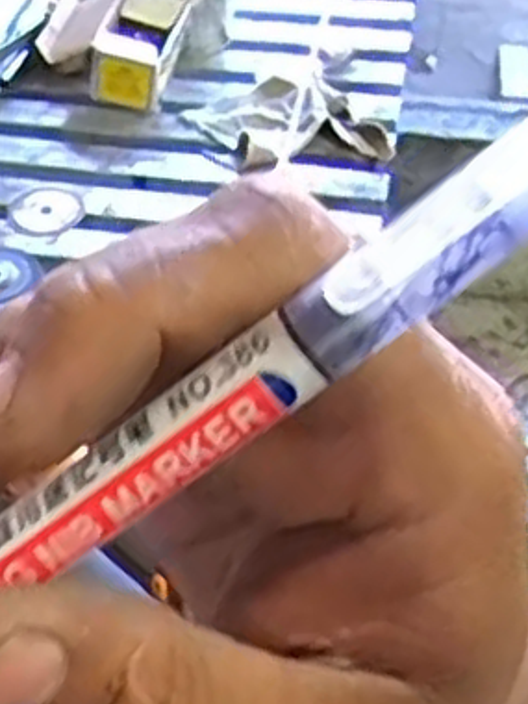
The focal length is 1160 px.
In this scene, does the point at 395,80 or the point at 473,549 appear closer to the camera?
the point at 473,549

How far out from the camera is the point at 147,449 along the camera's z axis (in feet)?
0.479

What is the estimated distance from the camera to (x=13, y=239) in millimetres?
1191

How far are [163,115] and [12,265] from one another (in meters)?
0.304

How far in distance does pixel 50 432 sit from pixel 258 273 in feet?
0.108

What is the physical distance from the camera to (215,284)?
0.145 m

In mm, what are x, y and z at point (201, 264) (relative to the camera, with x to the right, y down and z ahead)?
(-8, -11, 145)

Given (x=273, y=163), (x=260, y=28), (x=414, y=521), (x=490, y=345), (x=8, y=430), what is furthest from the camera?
(x=490, y=345)

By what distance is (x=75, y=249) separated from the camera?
1.203 m

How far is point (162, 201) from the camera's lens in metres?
1.239

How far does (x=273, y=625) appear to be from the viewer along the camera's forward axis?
0.181 m

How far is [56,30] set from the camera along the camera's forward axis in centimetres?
133.8

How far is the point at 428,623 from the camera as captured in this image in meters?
0.176

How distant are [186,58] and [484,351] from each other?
3.171 ft

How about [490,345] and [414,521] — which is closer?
[414,521]

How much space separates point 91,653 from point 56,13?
1317 millimetres

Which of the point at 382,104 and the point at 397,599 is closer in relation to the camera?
the point at 397,599

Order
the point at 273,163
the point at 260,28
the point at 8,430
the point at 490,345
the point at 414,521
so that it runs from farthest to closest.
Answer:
1. the point at 490,345
2. the point at 260,28
3. the point at 273,163
4. the point at 414,521
5. the point at 8,430

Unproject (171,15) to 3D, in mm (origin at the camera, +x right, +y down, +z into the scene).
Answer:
(-110, -398, 1367)

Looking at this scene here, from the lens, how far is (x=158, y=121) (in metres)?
1.330

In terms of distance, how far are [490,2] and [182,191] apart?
1518 mm

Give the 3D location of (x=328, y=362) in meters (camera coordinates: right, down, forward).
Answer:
(0.008, 0.001, 0.143)
